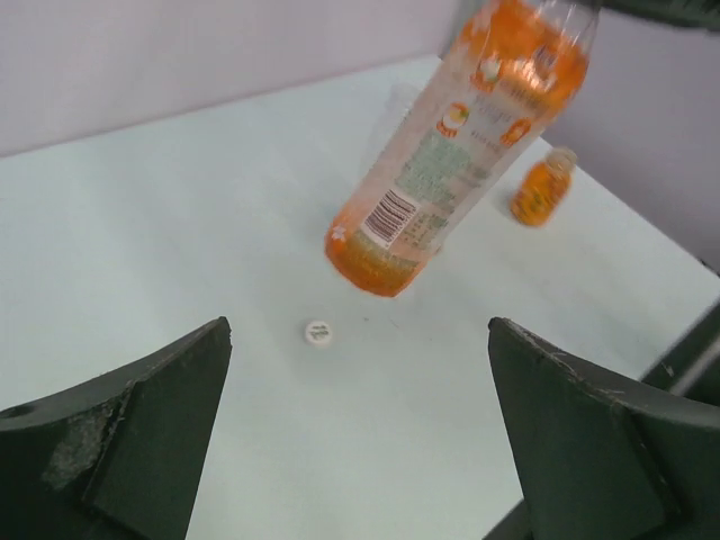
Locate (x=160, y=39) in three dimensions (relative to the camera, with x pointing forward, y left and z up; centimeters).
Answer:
(60.7, 28.4, 32.6)

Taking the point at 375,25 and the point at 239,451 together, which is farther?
the point at 375,25

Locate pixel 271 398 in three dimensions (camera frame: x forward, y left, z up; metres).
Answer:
(0.449, 0.094, -0.128)

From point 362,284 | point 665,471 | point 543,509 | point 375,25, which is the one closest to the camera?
point 665,471

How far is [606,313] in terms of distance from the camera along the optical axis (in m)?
0.59

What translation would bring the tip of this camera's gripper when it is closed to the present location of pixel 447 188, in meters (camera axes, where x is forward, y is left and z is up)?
(0.083, -0.046, 0.062)

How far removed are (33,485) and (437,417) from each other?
441mm

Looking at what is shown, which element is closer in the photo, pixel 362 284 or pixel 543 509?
pixel 543 509

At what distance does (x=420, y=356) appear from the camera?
19.89 inches

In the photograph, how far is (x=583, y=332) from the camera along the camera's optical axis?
0.57 metres

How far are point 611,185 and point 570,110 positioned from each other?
15.9 cm

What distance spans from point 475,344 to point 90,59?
616 mm

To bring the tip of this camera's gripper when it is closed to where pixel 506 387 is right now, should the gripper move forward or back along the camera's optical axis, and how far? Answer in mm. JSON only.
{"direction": "back", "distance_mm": 19}

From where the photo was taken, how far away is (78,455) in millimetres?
70

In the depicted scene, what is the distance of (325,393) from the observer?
461mm

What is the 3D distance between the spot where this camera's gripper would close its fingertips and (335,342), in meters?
0.35

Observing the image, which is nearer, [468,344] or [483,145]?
[483,145]

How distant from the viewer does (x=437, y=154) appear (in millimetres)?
222

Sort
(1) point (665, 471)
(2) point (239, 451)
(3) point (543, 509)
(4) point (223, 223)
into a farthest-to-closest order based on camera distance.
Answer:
(4) point (223, 223)
(2) point (239, 451)
(3) point (543, 509)
(1) point (665, 471)

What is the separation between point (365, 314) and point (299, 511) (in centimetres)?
22.0

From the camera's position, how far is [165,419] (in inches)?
3.95

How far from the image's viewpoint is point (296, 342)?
490 millimetres

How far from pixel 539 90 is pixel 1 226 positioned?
599 millimetres

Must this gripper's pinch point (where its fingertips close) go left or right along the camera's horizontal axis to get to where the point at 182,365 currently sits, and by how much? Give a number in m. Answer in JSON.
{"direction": "left", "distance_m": 0.044}

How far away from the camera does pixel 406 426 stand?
0.46 meters

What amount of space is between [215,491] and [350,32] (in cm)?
75.6

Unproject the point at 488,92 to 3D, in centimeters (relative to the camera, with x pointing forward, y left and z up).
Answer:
(20.0, -5.7, 8.3)
